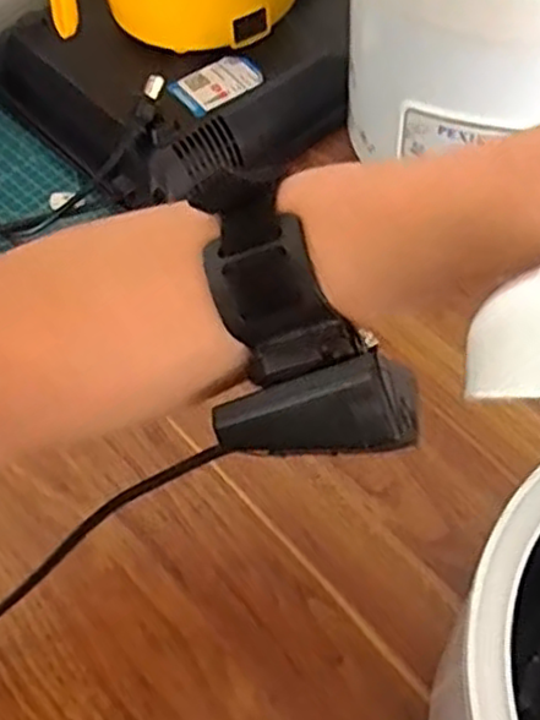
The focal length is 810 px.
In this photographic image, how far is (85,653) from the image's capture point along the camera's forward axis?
0.442 m

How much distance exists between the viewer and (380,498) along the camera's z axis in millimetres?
483

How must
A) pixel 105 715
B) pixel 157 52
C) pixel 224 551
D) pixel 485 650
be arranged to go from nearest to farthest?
pixel 485 650
pixel 105 715
pixel 224 551
pixel 157 52

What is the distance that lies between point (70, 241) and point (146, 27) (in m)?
0.388

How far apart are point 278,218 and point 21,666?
1.008 feet

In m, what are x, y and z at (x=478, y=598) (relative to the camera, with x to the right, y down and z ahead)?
(0.068, 0.078, 0.272)

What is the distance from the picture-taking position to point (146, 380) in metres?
0.296

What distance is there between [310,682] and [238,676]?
0.038 m

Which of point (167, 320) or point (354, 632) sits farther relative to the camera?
point (354, 632)

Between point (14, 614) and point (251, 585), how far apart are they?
134mm

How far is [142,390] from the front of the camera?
0.299m

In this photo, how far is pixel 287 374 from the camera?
0.283 m

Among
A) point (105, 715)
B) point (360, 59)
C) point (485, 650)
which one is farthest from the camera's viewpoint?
point (360, 59)

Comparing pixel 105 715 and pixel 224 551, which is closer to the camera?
pixel 105 715

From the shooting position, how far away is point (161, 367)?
29.4 centimetres

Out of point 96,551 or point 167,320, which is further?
point 96,551

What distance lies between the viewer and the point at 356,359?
0.270 metres

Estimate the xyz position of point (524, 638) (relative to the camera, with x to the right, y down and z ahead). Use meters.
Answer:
(0.115, 0.125, 0.374)

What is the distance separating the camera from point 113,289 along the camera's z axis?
0.911 ft

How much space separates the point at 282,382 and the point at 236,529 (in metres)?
0.213

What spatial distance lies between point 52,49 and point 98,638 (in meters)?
0.482

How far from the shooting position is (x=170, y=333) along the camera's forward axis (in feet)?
0.938

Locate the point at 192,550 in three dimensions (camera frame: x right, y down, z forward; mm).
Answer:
(-44, 109, 470)
